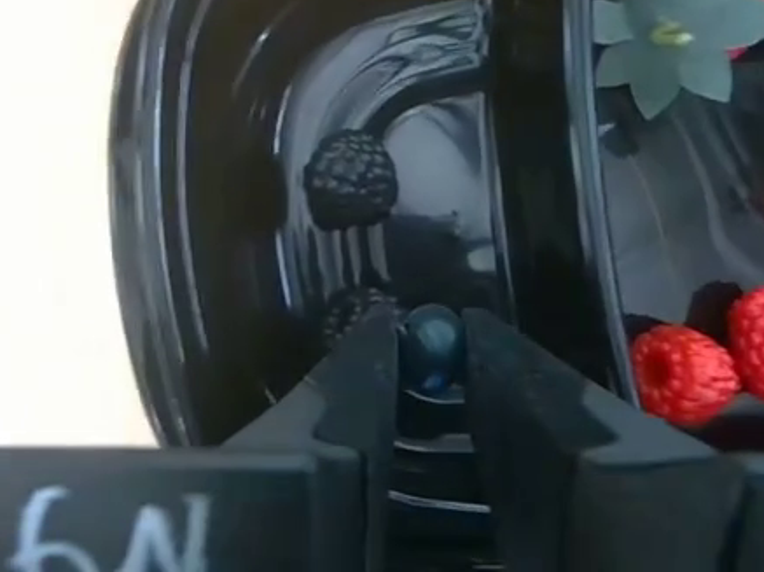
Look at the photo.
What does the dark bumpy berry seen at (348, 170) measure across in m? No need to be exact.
0.02
